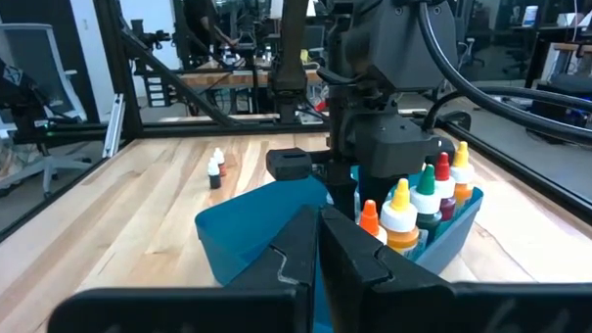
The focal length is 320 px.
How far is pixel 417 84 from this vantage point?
0.208 metres

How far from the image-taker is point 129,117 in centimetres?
74.8

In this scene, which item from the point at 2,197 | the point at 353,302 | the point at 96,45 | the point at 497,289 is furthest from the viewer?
the point at 96,45

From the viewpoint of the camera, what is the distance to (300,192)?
0.387 metres

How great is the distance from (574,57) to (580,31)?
228 millimetres

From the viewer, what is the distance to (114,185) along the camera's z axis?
1.769 feet

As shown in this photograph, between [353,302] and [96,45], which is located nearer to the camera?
[353,302]

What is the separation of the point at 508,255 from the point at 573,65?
3892mm

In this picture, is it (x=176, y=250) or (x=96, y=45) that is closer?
(x=176, y=250)

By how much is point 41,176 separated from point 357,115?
319.1cm

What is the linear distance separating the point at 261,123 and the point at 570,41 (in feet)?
12.374

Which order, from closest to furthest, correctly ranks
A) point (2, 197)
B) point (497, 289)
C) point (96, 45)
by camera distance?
point (497, 289) < point (2, 197) < point (96, 45)

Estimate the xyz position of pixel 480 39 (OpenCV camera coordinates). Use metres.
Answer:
(2.148, -1.472, 3.706)

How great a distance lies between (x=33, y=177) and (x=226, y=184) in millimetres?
2912

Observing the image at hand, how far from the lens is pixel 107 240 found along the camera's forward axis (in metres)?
0.382

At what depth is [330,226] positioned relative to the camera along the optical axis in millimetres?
87

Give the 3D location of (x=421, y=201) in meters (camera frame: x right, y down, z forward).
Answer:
(0.108, 0.030, 0.275)

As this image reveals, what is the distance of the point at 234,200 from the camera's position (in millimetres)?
327

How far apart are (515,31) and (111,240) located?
4559mm

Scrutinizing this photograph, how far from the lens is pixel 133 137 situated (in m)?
0.772

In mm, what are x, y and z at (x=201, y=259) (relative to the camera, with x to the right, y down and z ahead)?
(-102, 99, 340)

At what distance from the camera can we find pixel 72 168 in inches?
97.96

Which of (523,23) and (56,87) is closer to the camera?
(56,87)
